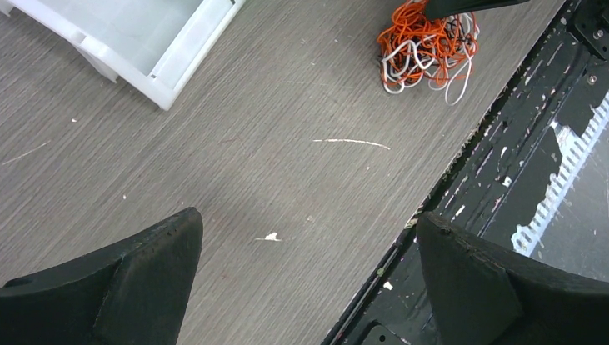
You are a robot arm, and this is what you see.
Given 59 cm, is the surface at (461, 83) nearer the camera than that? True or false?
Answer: True
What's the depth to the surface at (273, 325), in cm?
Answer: 32 cm
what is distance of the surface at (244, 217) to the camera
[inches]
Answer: 13 in
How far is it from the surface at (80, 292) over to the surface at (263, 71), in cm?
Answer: 29 cm
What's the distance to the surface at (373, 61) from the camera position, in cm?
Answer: 36 cm
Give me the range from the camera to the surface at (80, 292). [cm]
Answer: 7 cm
